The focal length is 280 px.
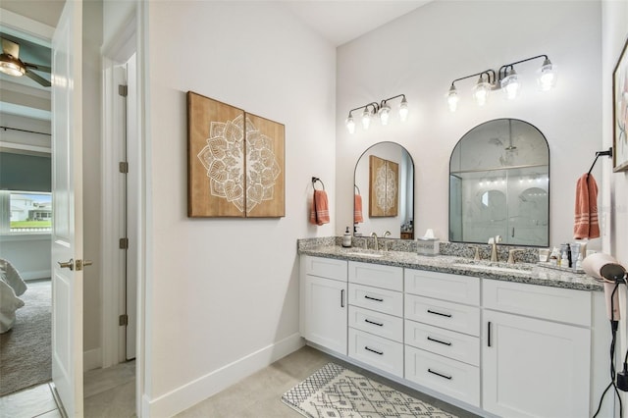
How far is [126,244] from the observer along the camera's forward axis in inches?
93.7

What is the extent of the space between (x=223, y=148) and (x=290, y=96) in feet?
3.05

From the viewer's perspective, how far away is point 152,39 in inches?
64.9

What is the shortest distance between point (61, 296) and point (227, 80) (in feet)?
5.81

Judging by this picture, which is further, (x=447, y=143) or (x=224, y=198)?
(x=447, y=143)

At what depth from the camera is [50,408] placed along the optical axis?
1.77 meters

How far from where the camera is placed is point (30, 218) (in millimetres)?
5363

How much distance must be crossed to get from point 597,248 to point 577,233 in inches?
11.1

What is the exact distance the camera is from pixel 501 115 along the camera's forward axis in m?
2.09

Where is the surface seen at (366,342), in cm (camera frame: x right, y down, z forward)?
(40, 101, 212)

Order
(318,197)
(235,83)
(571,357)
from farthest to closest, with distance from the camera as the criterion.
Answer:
1. (318,197)
2. (235,83)
3. (571,357)

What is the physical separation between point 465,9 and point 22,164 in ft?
23.7

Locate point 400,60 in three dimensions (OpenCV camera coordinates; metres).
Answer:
(0.81, -1.38, 2.62)

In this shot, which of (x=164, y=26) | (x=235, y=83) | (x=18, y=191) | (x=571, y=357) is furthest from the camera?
(x=18, y=191)

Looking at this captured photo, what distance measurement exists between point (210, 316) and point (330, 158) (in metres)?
1.87

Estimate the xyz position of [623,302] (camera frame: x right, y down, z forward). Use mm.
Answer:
(1280, 387, 1165)

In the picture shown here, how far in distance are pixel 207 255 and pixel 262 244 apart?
0.48 meters

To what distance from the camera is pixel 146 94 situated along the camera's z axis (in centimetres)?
166

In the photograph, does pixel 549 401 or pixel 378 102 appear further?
pixel 378 102

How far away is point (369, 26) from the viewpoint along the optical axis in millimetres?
2766

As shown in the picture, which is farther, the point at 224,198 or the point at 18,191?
the point at 18,191

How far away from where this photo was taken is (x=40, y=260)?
527 centimetres

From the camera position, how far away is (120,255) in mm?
2346
